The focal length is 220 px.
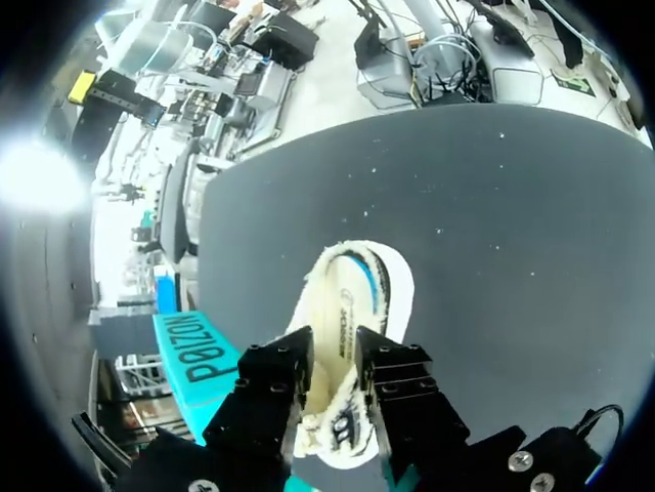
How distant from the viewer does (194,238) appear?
1047mm

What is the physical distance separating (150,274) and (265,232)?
5.269 meters

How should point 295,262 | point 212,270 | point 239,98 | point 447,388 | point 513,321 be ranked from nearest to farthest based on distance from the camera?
1. point 513,321
2. point 447,388
3. point 295,262
4. point 212,270
5. point 239,98

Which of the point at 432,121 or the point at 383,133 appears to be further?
the point at 383,133

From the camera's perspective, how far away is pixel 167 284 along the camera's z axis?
42.61 inches

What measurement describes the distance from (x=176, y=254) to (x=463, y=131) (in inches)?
50.76

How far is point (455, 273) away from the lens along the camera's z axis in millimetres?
149

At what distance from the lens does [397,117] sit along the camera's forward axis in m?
0.178

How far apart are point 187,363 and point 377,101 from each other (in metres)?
1.115

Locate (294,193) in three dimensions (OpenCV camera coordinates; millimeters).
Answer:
(-51, -75, 268)

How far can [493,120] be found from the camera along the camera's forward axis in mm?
119

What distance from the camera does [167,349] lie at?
311mm

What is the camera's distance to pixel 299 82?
1.420 metres

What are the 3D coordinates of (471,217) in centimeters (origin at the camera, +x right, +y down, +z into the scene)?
(10.5, -2.6, 14.1)

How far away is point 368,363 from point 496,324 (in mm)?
118

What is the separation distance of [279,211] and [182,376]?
31.9 cm

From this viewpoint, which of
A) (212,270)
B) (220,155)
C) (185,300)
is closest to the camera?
(212,270)

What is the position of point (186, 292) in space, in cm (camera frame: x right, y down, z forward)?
(-89.4, 24.7, 107.9)

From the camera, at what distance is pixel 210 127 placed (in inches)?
86.04

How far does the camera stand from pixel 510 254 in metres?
0.120

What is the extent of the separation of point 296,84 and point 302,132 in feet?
2.068

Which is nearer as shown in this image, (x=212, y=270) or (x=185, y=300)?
(x=212, y=270)

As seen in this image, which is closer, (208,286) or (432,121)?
(432,121)
